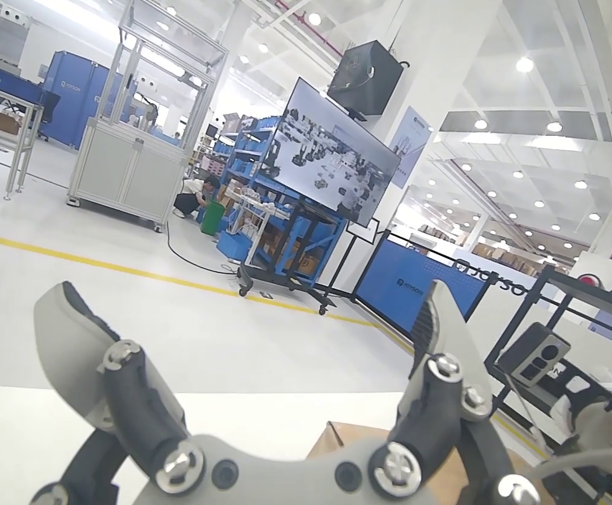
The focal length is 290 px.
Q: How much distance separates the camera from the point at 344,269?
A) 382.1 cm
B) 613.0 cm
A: A
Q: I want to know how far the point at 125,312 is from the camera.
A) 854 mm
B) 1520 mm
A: B
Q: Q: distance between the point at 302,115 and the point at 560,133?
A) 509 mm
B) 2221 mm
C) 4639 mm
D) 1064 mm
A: C
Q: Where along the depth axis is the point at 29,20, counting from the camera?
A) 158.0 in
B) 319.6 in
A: A
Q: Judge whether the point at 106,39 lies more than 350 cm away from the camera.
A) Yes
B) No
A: A
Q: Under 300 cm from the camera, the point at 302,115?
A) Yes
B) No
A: A
